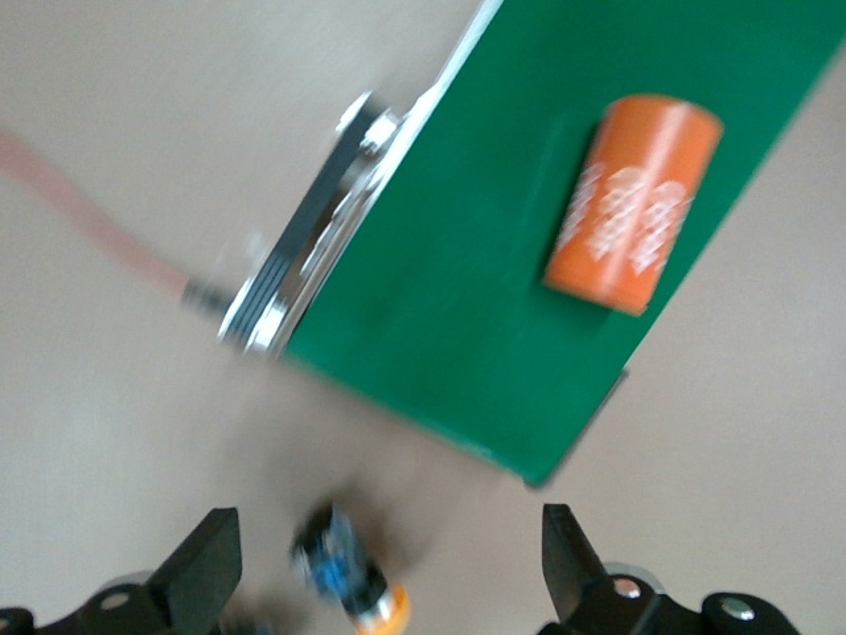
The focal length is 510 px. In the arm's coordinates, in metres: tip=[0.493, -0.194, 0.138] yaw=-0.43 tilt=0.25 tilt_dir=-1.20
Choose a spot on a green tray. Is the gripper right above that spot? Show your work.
Green tray: at (432, 318)
Spot straight below the gripper: (364, 366)
Gap right in the picture ≈ 0.028 m
Gap up in the picture ≈ 0.044 m
Picture right, in the arm's axes = (cos(yaw), sin(yaw)) = (cos(-0.43), sin(-0.43)) = (0.909, -0.417)
Picture up, in the arm's axes = (-sin(yaw), cos(yaw)) = (0.417, 0.909)
Move = gap right × picture right + gap up × picture up = 0.028 × (0.909, -0.417) + 0.044 × (0.417, 0.909) = (0.044, 0.028) m
New position = tip + move = (0.493, -0.194) + (0.044, 0.028) = (0.537, -0.166) m
Length of the move = √(0.044² + 0.028²) = 0.052 m
Lined up (within 0.02 m)? 0.052 ≥ 0.02, so no
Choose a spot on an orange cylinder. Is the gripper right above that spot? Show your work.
Orange cylinder: at (653, 146)
Spot straight below the gripper: (364, 366)
Gap right in the picture ≈ 0.118 m
Gap up in the picture ≈ 0.117 m
Picture right, in the arm's axes = (cos(yaw), sin(yaw)) = (cos(-0.43), sin(-0.43)) = (0.909, -0.417)
Picture up, in the arm's axes = (-sin(yaw), cos(yaw)) = (0.417, 0.909)
Move = gap right × picture right + gap up × picture up = 0.118 × (0.909, -0.417) + 0.117 × (0.417, 0.909) = (0.156, 0.057) m
New position = tip + move = (0.493, -0.194) + (0.156, 0.057) = (0.649, -0.137) m
Length of the move = √(0.156² + 0.057²) = 0.166 m
Lined up (within 0.02 m)? 0.166 ≥ 0.02, so no
